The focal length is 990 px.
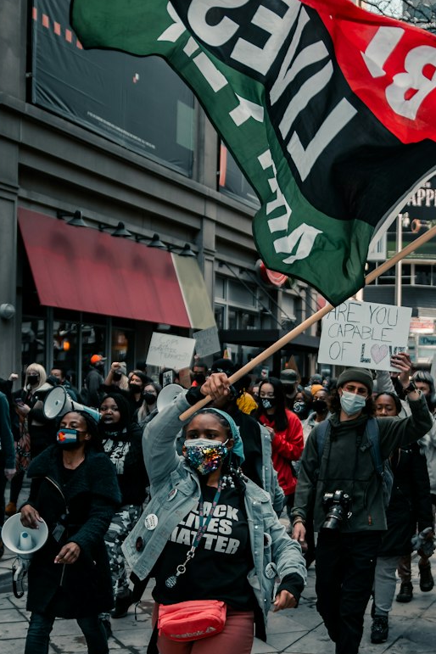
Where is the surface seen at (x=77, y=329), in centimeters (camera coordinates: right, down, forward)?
(-314, 7, 2233)

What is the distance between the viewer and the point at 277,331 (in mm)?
30242

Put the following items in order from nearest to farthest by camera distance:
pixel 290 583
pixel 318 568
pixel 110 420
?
pixel 290 583 < pixel 318 568 < pixel 110 420

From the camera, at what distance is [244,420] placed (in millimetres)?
5770

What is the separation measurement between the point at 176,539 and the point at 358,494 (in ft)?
7.14

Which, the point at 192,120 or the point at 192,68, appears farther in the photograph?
the point at 192,120

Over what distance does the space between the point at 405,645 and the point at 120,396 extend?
8.96 ft

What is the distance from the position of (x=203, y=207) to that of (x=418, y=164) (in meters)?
23.6

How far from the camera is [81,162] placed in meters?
21.9

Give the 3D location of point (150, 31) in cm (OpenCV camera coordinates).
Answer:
(-33, -143, 500)

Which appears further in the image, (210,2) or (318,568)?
(318,568)

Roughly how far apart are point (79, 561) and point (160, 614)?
1.71 metres

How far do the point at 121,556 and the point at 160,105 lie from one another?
20.9 m

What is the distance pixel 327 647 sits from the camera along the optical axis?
6.61 m

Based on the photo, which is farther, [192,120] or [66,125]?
[192,120]

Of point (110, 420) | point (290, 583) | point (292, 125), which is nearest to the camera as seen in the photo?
point (290, 583)

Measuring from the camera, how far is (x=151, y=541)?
13.0 feet

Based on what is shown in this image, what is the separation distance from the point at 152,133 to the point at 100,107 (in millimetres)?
2879

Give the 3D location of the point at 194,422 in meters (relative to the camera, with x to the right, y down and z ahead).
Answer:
(-0.10, 0.40, 4.12)

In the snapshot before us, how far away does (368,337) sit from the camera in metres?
9.72

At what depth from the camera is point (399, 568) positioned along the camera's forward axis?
8.70m

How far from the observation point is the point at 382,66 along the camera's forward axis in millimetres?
4982

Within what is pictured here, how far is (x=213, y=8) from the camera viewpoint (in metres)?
5.01
